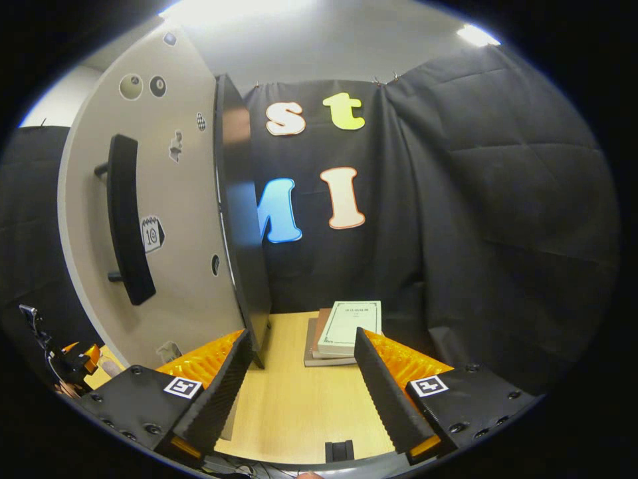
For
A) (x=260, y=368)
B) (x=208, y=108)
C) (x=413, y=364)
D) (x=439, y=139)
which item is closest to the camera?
(x=413, y=364)

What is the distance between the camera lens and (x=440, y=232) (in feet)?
2.28

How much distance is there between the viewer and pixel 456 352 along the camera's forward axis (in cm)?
61.1

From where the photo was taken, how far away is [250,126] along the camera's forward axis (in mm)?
783

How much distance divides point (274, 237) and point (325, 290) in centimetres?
31.9

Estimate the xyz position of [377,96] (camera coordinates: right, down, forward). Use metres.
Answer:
(0.302, -0.794, 0.782)

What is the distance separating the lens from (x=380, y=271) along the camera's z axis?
83.2cm

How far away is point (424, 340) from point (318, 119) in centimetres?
120.9

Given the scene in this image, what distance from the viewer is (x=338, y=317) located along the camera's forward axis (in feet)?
1.88

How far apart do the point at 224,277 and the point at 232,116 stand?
429 mm

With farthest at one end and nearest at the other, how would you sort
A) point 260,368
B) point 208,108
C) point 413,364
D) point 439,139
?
1. point 439,139
2. point 260,368
3. point 208,108
4. point 413,364

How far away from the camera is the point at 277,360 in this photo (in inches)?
19.22

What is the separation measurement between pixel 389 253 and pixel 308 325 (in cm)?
43.8

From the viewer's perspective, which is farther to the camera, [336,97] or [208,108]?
[336,97]

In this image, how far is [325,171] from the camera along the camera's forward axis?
0.81 meters

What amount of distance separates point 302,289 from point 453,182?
752 millimetres

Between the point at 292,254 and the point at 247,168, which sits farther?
the point at 292,254

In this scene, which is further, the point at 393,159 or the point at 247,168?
the point at 393,159

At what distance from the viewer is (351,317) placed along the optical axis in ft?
1.84

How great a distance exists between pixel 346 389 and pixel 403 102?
1.18m

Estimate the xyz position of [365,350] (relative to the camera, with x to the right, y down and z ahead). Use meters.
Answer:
(0.031, 0.080, 0.117)

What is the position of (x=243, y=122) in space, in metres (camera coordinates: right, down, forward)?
(-0.217, -0.401, 0.515)

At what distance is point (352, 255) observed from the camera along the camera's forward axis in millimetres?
833
